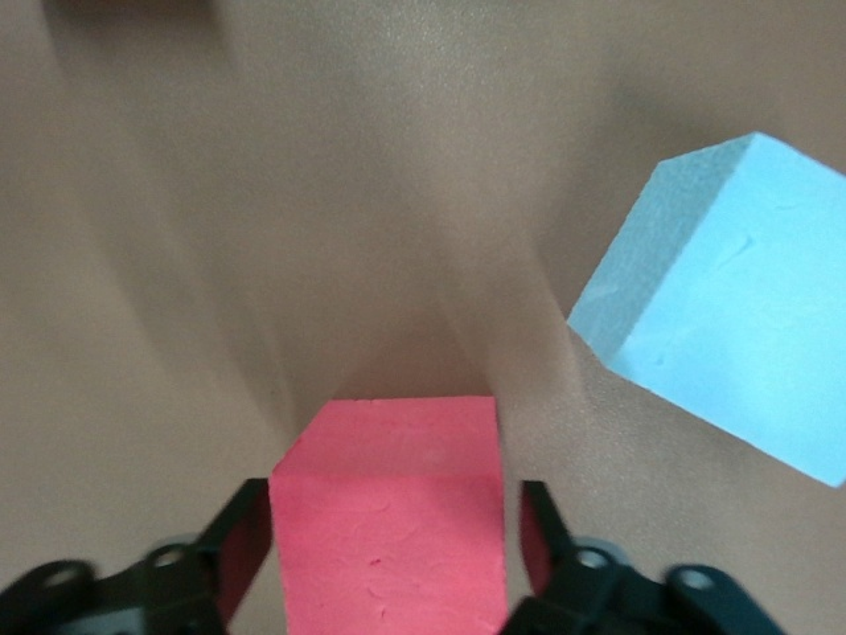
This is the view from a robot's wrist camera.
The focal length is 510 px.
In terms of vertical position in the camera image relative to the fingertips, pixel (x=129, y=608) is further down.
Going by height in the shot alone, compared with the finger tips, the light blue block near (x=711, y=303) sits higher.
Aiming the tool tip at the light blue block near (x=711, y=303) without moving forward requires 7.3 centimetres to the right and 7.1 centimetres up.
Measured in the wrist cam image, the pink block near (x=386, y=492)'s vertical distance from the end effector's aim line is 2.2 centimetres up.
